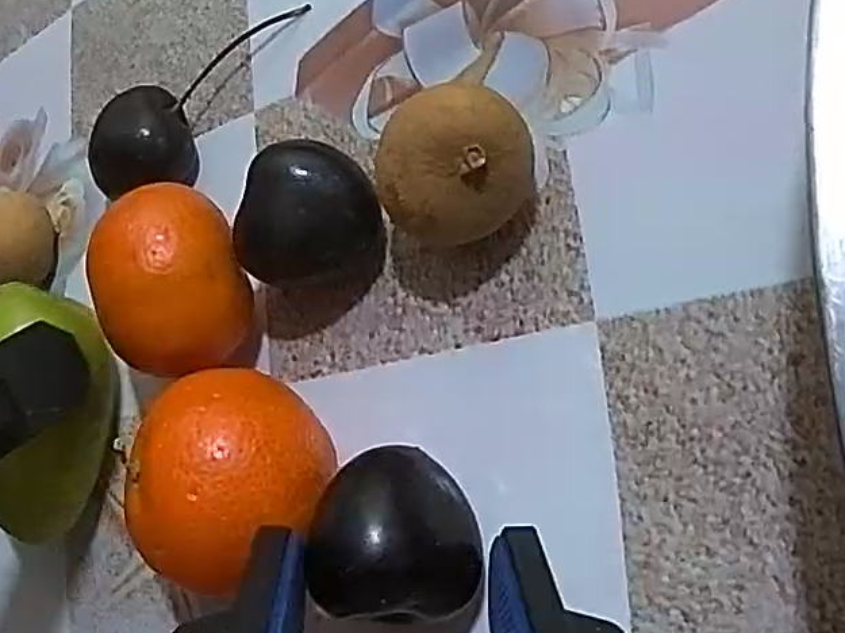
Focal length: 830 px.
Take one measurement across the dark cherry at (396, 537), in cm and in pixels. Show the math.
Actual span ≈ 2.8 cm
Opposite edges: (386, 623), (407, 446)
Span in pixels = √((407 − 386)² + (623 − 446)²) = 178 px
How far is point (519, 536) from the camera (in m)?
0.115
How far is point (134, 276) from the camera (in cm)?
14.4
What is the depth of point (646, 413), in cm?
12.5
